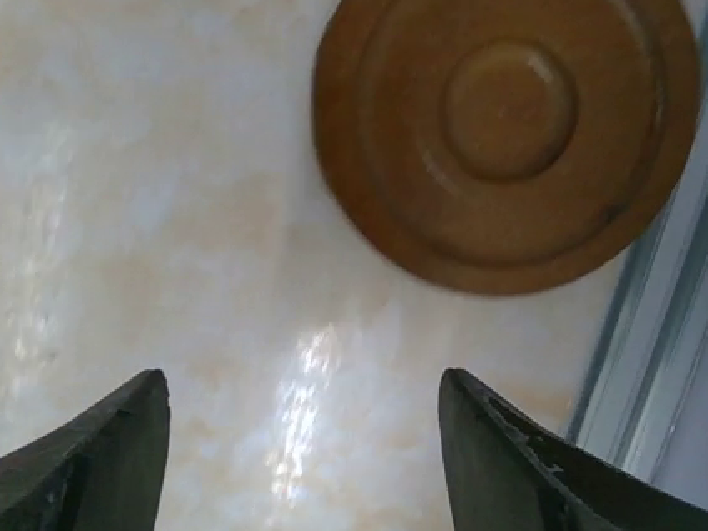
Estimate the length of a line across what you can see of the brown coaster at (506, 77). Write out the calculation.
True span ≈ 11.2 cm
Opposite edges: (314, 96), (697, 96)
Apparent span = 697 − 314 = 383 px
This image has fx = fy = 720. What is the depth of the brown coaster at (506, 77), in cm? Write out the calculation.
Distance from the camera = focal length × true span ÷ apparent span = 720 × 11.2 ÷ 383 = 21.1 cm
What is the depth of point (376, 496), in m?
0.241
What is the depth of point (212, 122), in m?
0.208
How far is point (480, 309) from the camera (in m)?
0.227
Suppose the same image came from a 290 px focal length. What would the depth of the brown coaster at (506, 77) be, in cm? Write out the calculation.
Distance from the camera = focal length × true span ÷ apparent span = 290 × 11.2 ÷ 383 = 8.5 cm
